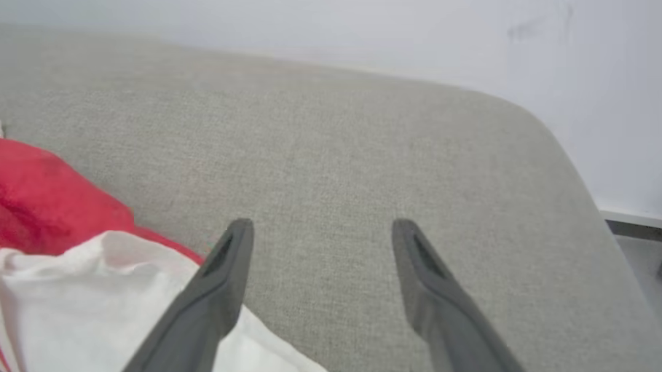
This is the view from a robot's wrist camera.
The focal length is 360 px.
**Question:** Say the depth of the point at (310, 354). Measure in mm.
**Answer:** 172 millimetres

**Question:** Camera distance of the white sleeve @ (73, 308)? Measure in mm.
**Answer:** 130 millimetres

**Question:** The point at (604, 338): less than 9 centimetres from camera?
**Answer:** no

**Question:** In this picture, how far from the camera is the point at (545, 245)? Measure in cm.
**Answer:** 25.0 centimetres

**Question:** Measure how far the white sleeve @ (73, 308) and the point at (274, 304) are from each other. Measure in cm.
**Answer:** 9.0 centimetres

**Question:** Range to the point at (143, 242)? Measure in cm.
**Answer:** 14.3 centimetres

